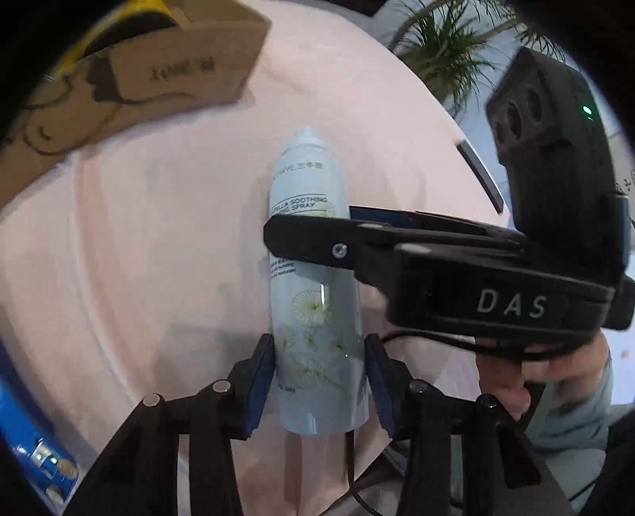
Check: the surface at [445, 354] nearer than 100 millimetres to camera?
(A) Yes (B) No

B

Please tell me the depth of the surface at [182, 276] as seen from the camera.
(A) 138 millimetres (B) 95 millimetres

A

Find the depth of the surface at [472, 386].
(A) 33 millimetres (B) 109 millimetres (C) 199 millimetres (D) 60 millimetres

C

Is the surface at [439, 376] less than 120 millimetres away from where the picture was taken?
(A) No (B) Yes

A

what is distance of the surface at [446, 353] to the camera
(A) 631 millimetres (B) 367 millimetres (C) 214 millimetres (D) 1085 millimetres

C

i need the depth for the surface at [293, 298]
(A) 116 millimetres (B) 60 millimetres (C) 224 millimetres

A

